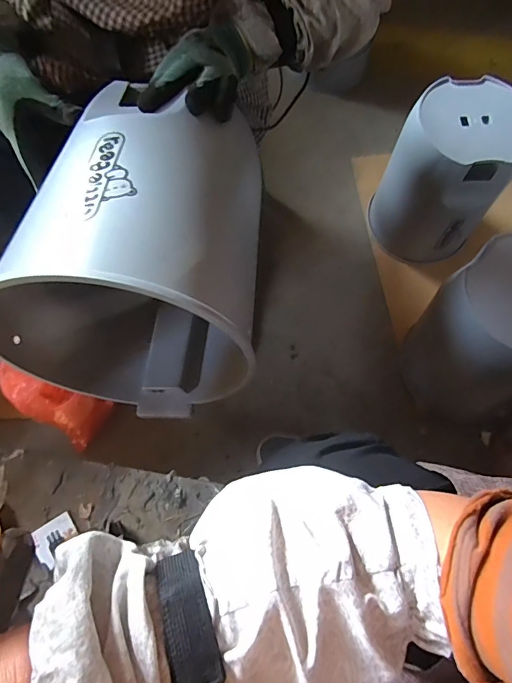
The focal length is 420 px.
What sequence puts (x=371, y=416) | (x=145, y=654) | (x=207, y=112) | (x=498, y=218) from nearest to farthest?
(x=145, y=654) → (x=207, y=112) → (x=371, y=416) → (x=498, y=218)

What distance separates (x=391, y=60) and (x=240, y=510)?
2050mm

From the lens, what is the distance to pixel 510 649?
0.184 metres

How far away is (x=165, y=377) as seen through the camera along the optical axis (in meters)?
0.523

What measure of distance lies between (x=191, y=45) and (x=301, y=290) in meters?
0.614

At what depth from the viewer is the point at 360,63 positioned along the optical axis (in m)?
1.250

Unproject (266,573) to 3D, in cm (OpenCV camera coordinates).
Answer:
(0.6, 12.1, 21.9)

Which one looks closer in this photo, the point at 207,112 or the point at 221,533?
the point at 221,533

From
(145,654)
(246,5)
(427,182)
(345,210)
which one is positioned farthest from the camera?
(345,210)

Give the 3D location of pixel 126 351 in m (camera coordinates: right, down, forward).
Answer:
(-0.162, 0.013, 0.540)

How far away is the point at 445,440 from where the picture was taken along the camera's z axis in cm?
84.8

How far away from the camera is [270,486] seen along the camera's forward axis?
10.60 inches

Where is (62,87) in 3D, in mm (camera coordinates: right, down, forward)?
(-262, -347, 578)

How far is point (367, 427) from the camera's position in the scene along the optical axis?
897mm

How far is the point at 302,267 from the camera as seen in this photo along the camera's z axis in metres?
1.038

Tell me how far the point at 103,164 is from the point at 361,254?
77.2 centimetres

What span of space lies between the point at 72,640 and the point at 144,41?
25.33 inches

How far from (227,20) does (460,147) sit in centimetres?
47.1

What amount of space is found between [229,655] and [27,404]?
743 millimetres

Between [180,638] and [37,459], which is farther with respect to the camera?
[37,459]

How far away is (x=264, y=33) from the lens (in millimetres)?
505

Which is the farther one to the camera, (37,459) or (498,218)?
(498,218)

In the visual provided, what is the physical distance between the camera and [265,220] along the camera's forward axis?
42.53 inches
